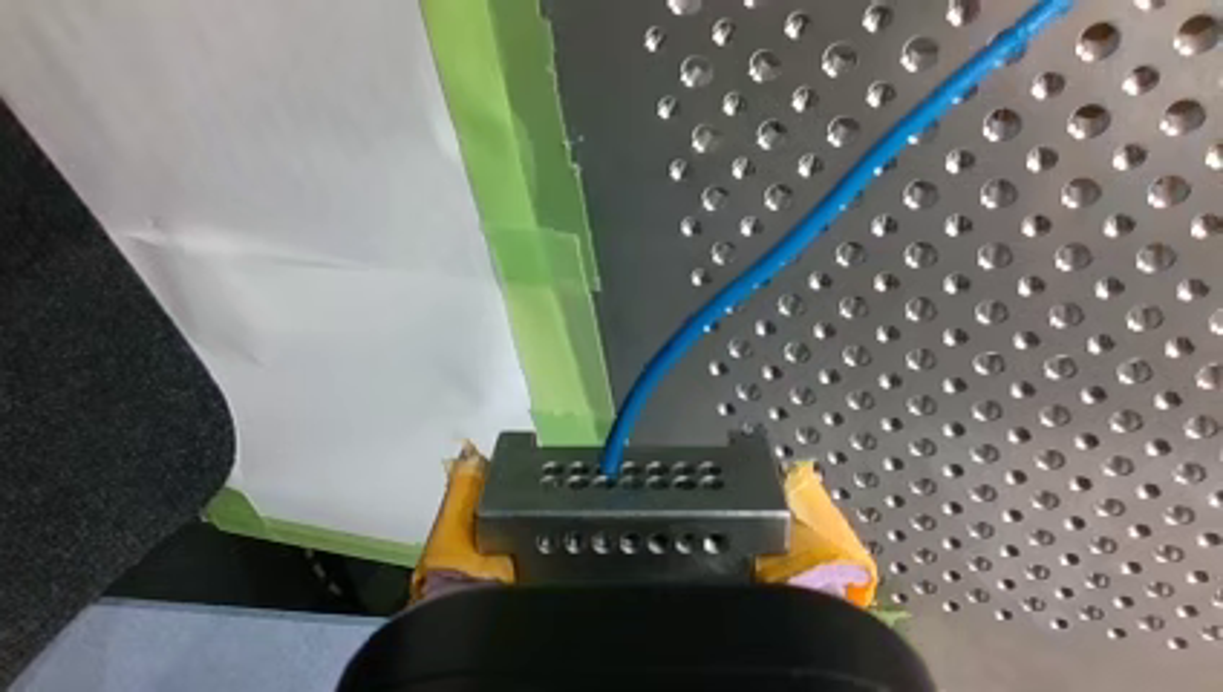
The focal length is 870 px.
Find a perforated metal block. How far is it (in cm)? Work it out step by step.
Pixel: (676, 523)
Edges: (480, 507), (786, 507)
Size in the image = 786 - 480 = 306 px
Real size ≈ 4.0 cm
Distance from the camera = focal length * real size / size in the image = 870 * 4.0 / 306 = 11.4 cm
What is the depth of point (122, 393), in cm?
48.4
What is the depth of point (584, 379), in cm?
35.1
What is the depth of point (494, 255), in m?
0.325
